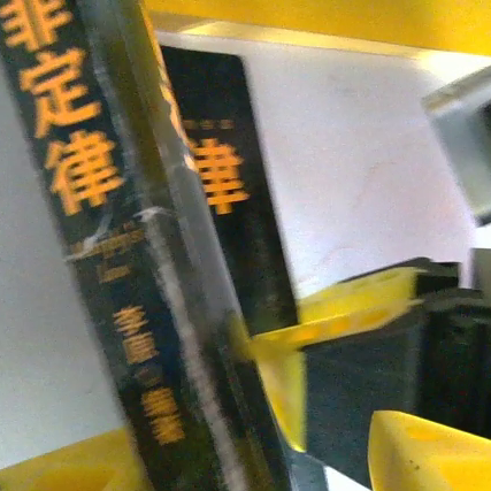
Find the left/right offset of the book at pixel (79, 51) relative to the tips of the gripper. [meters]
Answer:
Left: 0.026 meters.
